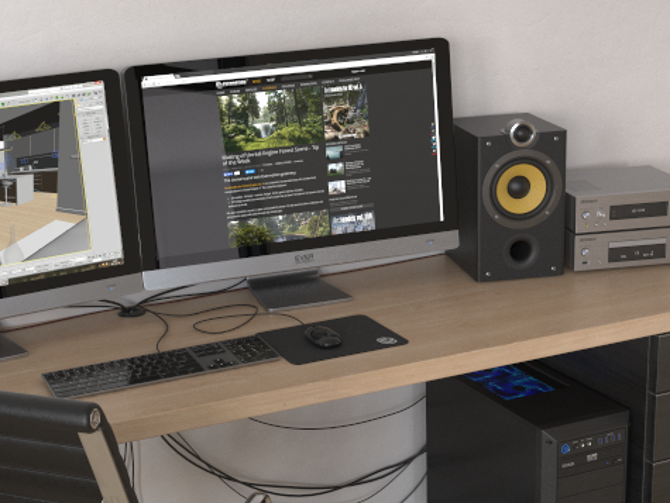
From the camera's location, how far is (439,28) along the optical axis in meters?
2.89

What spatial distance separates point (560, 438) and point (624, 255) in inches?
19.4

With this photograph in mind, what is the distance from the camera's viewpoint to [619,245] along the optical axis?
286cm

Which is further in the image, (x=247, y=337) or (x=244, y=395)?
(x=247, y=337)

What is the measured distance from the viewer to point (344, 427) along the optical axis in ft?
9.95

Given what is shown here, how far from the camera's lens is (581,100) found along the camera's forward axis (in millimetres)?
3117

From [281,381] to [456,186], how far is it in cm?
73

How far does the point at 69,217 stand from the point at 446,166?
2.75 feet

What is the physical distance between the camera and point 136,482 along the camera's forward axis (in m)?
2.81

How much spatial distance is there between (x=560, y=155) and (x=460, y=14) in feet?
1.35

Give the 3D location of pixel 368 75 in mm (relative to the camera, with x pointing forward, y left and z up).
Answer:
(2672, -70, 373)

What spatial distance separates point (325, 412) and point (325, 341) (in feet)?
2.03

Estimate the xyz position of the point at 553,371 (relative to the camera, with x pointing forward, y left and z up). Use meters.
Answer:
(2.90, -0.49, -0.27)

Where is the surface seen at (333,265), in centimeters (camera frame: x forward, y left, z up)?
(291, 0, -3)

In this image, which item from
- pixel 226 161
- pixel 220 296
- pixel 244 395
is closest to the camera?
pixel 244 395

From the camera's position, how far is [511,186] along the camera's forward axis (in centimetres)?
278

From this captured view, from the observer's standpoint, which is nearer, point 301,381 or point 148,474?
point 301,381

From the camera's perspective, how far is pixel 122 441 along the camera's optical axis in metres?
2.11

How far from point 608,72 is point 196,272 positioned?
46.8 inches

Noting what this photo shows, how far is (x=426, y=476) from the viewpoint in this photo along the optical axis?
3062 mm

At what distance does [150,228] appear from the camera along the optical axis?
8.35ft

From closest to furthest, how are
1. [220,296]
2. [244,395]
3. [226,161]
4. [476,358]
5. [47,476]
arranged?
[47,476]
[244,395]
[476,358]
[226,161]
[220,296]

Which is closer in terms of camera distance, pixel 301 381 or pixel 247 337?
pixel 301 381
